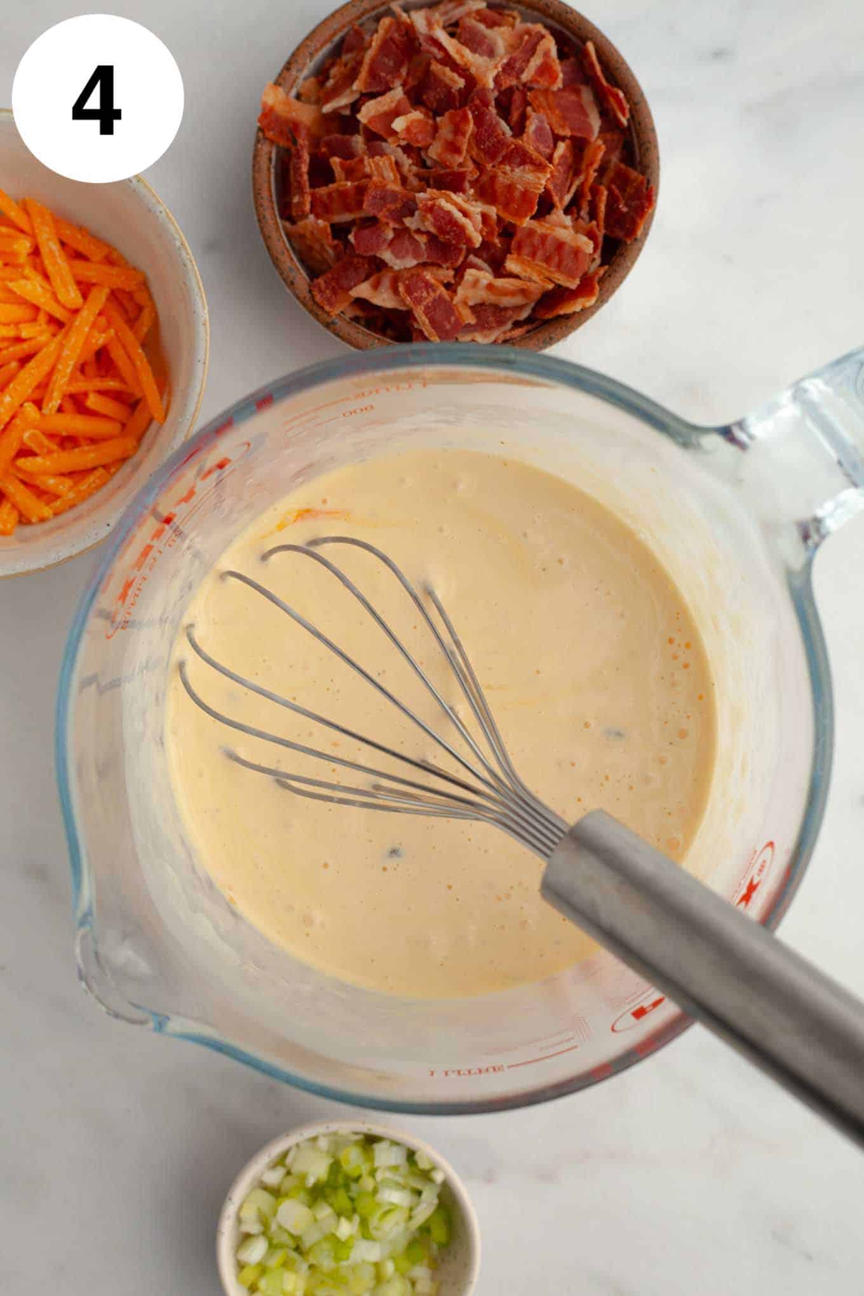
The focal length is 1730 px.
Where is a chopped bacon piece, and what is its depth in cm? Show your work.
Position in the image: (390, 286)
Endpoints: (352, 296), (448, 272)
Apparent size = √((448 − 352)² + (296 − 272)²) = 99 px
Physical size ≈ 2.4 cm
Distance from the camera = focal length × physical size / apparent size = 1730 × 2.4 / 99 = 41.9 cm
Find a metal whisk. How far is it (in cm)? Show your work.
Position in the image: (390, 789)
Endpoints: (222, 574), (556, 844)
Apparent size = √((556 − 222)² + (844 − 574)²) = 429 px
Physical size ≈ 9.8 cm
Distance from the camera = focal length × physical size / apparent size = 1730 × 9.8 / 429 = 39.5 cm
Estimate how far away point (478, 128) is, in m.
0.415
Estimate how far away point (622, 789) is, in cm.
40.6
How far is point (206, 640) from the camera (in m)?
0.406
